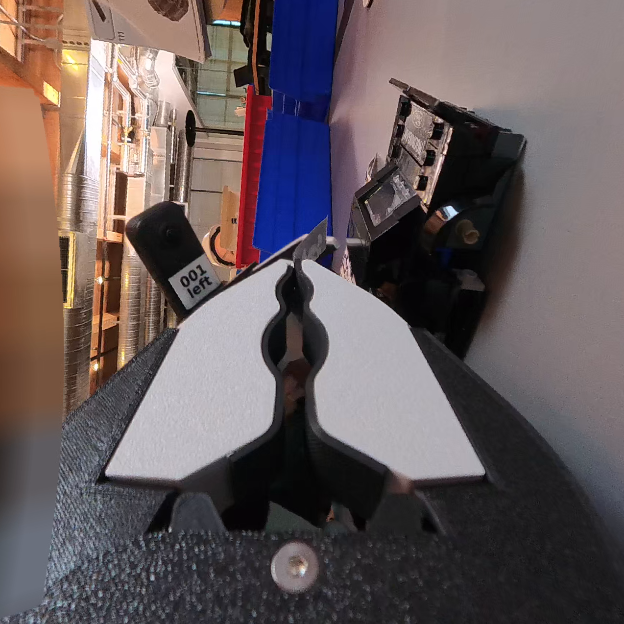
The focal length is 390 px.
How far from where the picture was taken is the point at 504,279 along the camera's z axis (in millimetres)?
127

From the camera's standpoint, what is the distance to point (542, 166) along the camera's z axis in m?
0.111

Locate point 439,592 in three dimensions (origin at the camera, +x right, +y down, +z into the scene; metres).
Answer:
(0.015, 0.033, 0.050)

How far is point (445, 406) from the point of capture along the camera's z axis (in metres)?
0.078

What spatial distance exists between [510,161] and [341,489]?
0.341ft

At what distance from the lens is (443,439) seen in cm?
7.2

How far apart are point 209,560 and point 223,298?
0.066m

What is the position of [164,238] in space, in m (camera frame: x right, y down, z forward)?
(-0.112, -0.056, 0.290)

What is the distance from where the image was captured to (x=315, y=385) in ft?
0.267

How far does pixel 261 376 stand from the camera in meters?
0.083

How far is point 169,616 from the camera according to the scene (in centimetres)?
4.7

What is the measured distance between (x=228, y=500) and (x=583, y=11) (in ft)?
0.457

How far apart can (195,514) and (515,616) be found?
0.042 m

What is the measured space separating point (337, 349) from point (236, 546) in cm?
4.6

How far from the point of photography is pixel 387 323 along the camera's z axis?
99 mm

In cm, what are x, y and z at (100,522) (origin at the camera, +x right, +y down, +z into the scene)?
(-3.1, 3.1, 5.8)

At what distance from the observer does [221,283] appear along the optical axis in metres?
0.331
